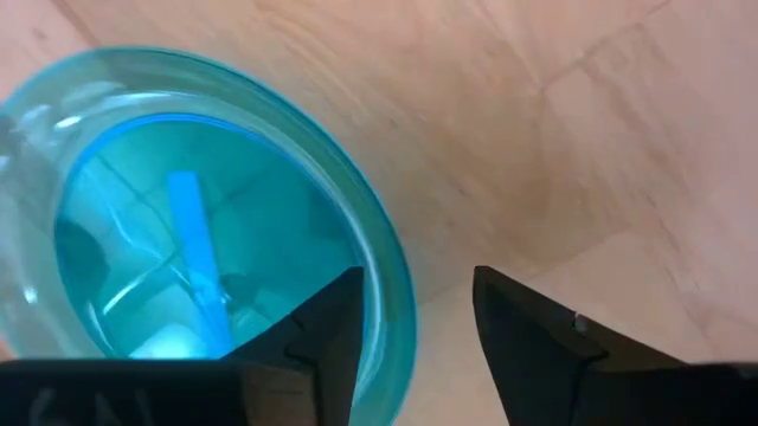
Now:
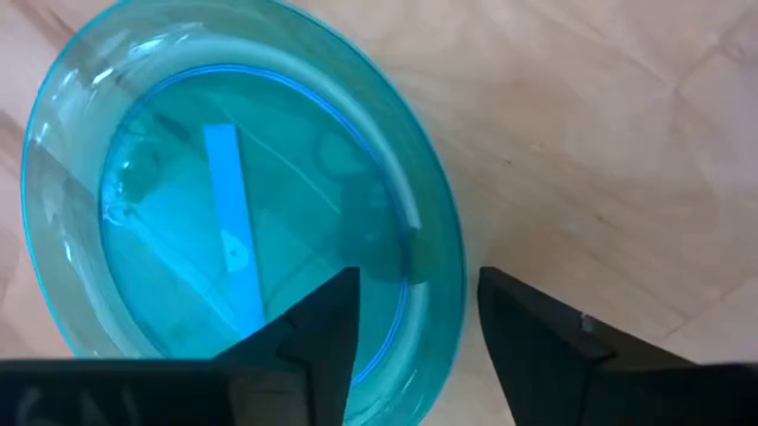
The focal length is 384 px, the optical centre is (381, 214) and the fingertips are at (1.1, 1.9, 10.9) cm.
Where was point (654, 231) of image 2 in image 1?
[501, 207]
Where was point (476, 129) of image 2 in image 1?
[373, 86]
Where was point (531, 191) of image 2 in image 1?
[409, 154]
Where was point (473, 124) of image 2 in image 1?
[370, 80]
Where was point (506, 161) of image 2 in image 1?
[391, 121]
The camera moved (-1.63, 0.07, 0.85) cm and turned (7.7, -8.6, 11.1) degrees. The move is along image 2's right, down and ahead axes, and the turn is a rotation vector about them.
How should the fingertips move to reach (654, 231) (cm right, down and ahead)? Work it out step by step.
In image 1: (501, 207)
Lens distortion: small
With the camera's turn undone = (501, 207) rotated by (-7.7, 8.6, -11.1) degrees = (569, 229)
Shift in x = 569 - 654 = -85 px
Pixels from centre = 569 - 381 = 188 px
Depth = (focal length · move right - pixels from centre · move ahead) / shift = (384 · (-1.63) - 188 · 0.85) / (-85) = (-625.92 - 159.8) / (-85) = -785.72 / (-85) = 9.2 cm
Right of the camera = (x - centre x) · depth / focal length = (654 - 381) · 9.2 / 384 = 6.5 cm
Down from the camera = (y - centre y) · depth / focal length = (231 - 214) · 9.2 / 384 = 0.4 cm
Offset = (right, down, depth) - fingertips = (6.5, 0.4, 9.2) - (1.1, 1.9, 10.9) = (5.4, -1.5, -1.7) cm
Is that point where the fingertips would close? no
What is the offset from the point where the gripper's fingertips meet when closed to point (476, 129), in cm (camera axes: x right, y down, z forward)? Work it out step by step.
In image 1: (373, 86)
Lens distortion: small
With the camera's turn undone = (373, 86) rotated by (-7.7, 8.6, -11.1) degrees = (411, 139)
Shift in x = 411 - 476 = -65 px
Pixels from centre = 411 - 381 = 30 px
Depth = (focal length · move right - pixels from centre · move ahead) / shift = (384 · (-1.63) - 30 · 0.85) / (-65) = (-625.92 - 25.5) / (-65) = -651.42 / (-65) = 10.0 cm
Right of the camera = (x - centre x) · depth / focal length = (476 - 381) · 10.0 / 384 = 2.5 cm
Down from the camera = (y - centre y) · depth / focal length = (129 - 214) · 10.0 / 384 = -2.2 cm
Offset = (right, down, depth) - fingertips = (2.5, -2.2, 10.0) - (1.1, 1.9, 10.9) = (1.4, -4.1, -0.9) cm
Is that point where the fingertips would close? no
